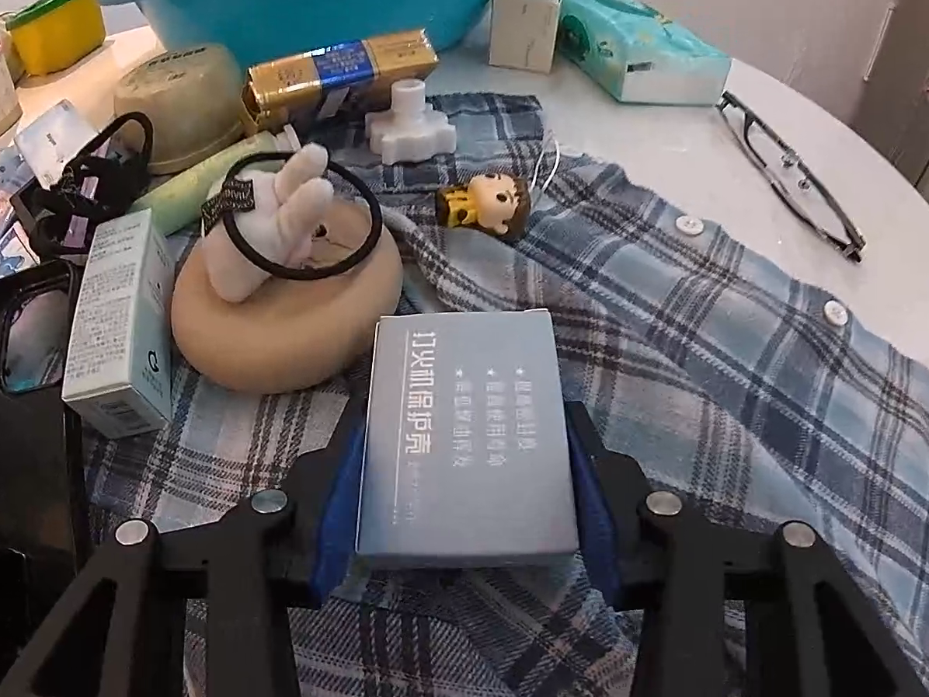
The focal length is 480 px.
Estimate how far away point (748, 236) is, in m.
0.193
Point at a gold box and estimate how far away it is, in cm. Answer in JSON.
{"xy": [342, 74], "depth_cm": 17.9}
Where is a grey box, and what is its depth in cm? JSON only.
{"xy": [467, 439], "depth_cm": 10.3}
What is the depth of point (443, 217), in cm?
17.4
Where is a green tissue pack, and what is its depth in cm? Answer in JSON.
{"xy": [641, 50], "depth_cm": 23.8}
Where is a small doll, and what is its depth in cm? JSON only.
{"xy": [486, 202], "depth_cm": 16.8}
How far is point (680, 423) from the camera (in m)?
0.115
